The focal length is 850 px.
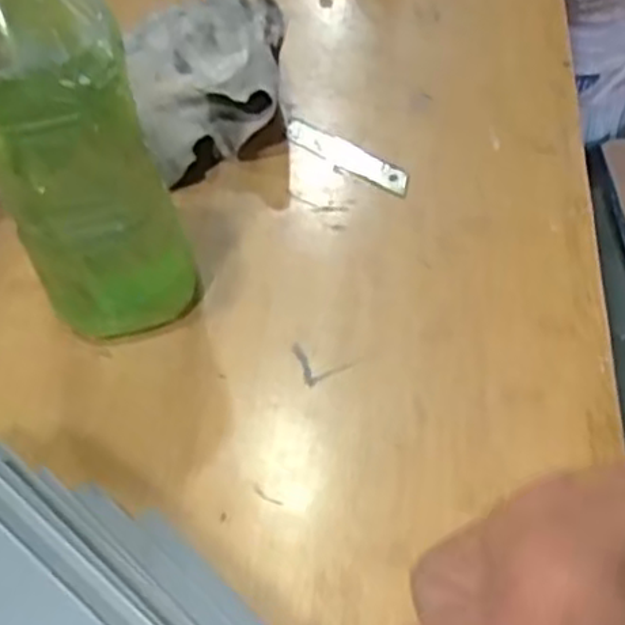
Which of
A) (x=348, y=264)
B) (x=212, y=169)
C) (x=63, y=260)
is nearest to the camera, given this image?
(x=63, y=260)

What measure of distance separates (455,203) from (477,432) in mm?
162

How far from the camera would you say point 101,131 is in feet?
1.216

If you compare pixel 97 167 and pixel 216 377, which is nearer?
pixel 97 167

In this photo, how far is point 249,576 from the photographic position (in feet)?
1.226

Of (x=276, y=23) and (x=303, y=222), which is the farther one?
(x=276, y=23)

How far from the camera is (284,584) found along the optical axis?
369 millimetres

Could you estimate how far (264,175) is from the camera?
53.8 cm

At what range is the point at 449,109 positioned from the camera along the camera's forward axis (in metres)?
0.556

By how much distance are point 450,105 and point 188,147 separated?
170mm

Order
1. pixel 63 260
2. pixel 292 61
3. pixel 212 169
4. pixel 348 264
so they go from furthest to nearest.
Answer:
pixel 292 61
pixel 212 169
pixel 348 264
pixel 63 260

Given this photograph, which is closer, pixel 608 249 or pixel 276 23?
pixel 276 23

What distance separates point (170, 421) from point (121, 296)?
0.067m

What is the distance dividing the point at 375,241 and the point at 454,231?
1.81 inches

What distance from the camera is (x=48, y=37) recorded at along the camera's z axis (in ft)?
1.151

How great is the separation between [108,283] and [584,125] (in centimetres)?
120.2

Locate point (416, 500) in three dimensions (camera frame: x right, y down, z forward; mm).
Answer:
(47, 86, 382)

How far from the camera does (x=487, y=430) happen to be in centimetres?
40.1

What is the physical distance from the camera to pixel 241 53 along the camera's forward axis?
61.1 centimetres

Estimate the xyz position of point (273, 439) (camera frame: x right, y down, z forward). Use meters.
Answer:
(-0.018, 0.061, 0.414)

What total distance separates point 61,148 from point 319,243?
0.168m

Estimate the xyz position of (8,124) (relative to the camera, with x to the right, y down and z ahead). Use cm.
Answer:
(-11.9, -7.4, 36.0)

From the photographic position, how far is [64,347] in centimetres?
46.2
